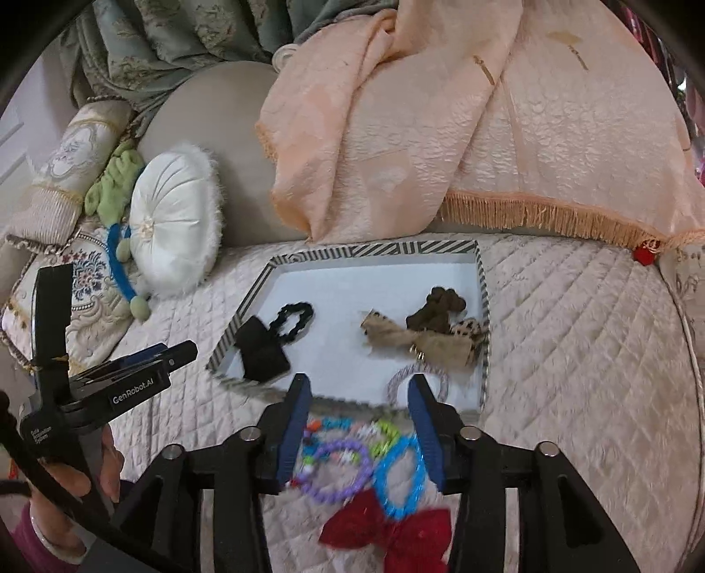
<question>How far does the camera sit from the spot at (436, 191)?</question>
<answer>approx. 339 millimetres</answer>
<question>depth from camera for the spot at (132, 333)</question>
<answer>approx. 545 millimetres</answer>
<question>Depth reading at the spot at (440, 362)?</question>
<answer>approx. 248 millimetres</answer>
